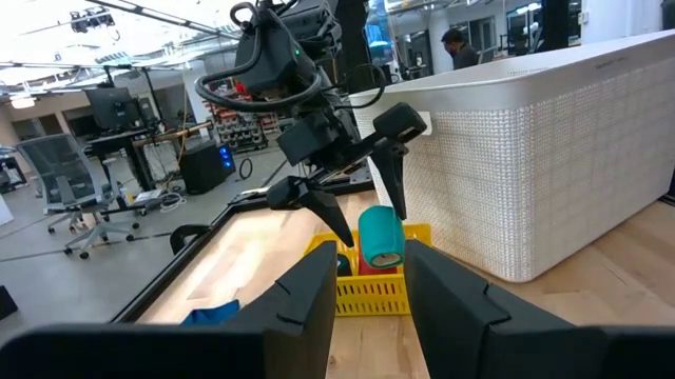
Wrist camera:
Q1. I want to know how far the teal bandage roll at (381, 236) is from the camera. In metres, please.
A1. 0.348 m

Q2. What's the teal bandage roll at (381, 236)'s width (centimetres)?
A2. 4.7 cm

